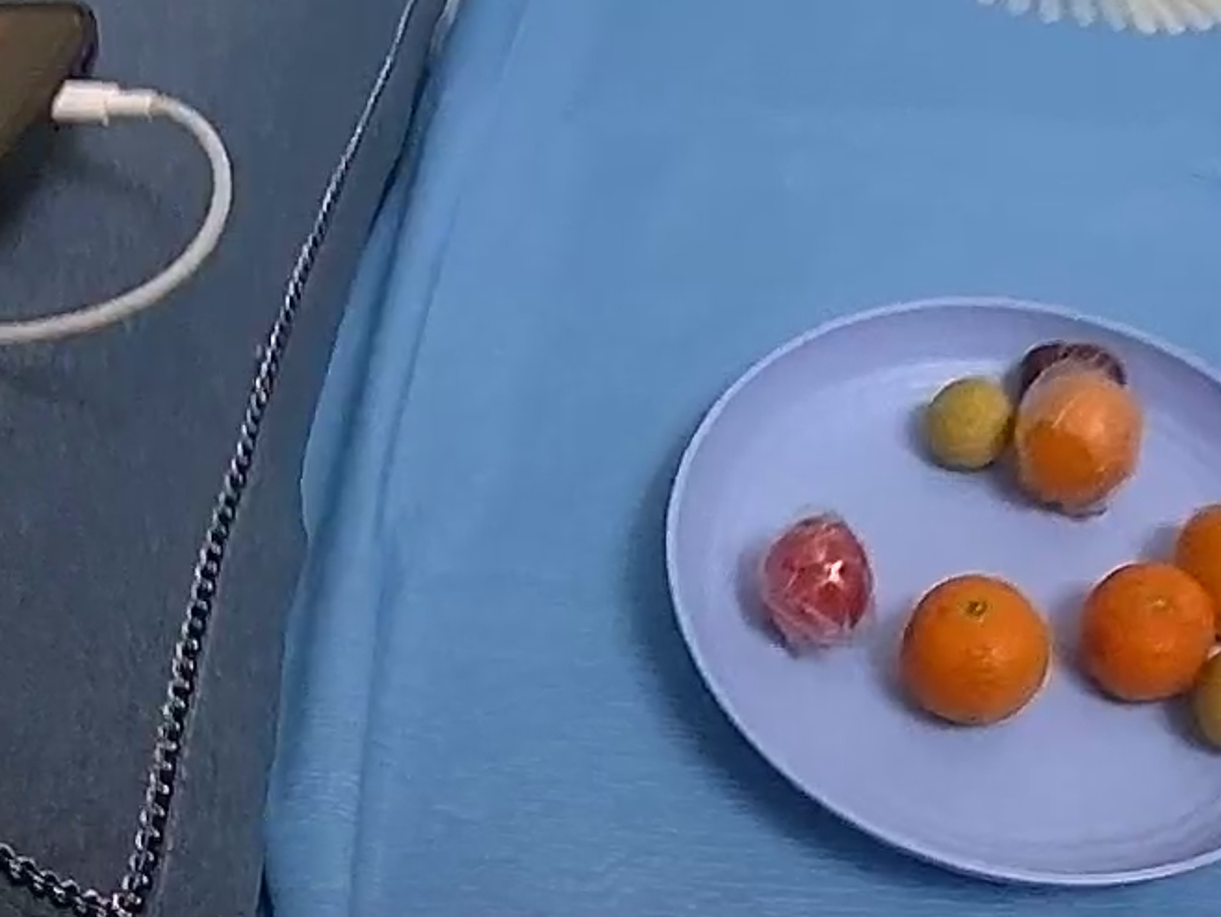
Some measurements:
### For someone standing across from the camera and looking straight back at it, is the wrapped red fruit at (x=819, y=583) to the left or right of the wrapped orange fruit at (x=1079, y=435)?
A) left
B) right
B

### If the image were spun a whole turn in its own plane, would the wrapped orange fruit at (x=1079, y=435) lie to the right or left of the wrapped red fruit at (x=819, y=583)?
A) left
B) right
B

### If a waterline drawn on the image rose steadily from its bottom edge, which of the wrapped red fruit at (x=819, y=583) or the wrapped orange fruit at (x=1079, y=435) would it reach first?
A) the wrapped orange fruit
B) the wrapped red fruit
B

